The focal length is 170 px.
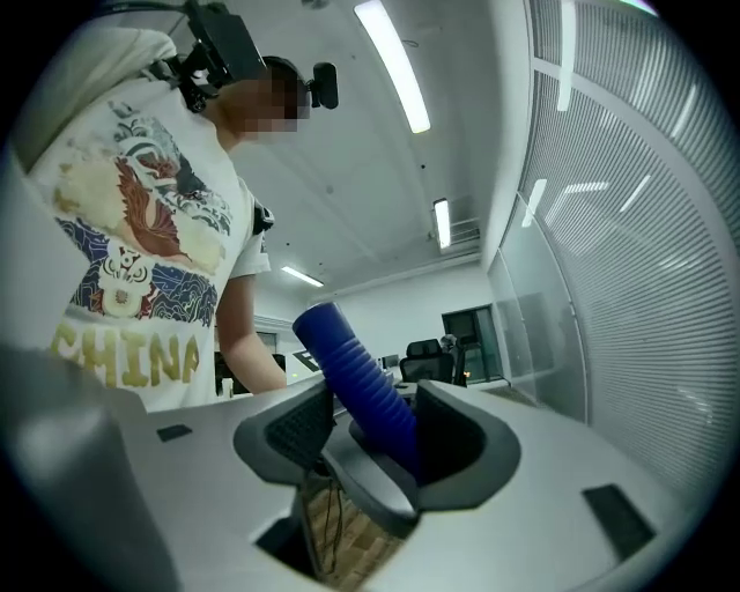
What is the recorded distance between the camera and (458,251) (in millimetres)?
3897

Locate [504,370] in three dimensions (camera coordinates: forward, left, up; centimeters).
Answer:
(322.4, -300.7, -172.2)

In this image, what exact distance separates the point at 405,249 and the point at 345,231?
1662 mm

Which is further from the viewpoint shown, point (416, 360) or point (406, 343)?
point (406, 343)

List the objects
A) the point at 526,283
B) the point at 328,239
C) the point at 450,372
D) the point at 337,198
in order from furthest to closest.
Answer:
1. the point at 328,239
2. the point at 337,198
3. the point at 526,283
4. the point at 450,372

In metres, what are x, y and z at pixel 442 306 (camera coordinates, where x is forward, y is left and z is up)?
(4.050, -1.692, -0.291)

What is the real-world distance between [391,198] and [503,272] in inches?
93.05

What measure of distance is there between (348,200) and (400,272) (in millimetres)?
2269

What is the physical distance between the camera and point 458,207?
3157 mm

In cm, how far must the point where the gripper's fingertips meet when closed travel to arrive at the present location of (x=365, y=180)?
310.6

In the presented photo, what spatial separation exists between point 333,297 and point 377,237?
7.797 ft

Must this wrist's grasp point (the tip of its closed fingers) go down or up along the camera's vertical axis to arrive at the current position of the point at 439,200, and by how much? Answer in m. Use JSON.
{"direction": "up", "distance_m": 1.374}

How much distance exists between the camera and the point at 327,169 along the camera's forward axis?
7.453ft

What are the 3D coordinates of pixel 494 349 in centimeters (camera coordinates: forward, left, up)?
(354.3, -288.6, -130.0)

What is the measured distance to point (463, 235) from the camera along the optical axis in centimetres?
357.0

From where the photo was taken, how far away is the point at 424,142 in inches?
78.50

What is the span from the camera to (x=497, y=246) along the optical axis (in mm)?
2470

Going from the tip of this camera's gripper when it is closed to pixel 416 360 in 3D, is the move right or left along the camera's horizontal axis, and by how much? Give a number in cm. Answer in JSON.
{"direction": "right", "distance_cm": 45.7}

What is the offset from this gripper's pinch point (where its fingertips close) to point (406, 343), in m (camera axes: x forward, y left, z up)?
(4.068, -0.846, -1.160)

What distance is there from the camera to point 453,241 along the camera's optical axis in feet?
12.04

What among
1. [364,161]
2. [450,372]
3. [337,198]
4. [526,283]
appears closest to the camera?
[450,372]

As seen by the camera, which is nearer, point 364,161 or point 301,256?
point 364,161

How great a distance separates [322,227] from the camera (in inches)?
130.84

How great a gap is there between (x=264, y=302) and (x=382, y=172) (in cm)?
407.6

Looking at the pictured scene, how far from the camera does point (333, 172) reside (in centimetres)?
234.1

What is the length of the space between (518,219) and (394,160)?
1906 mm
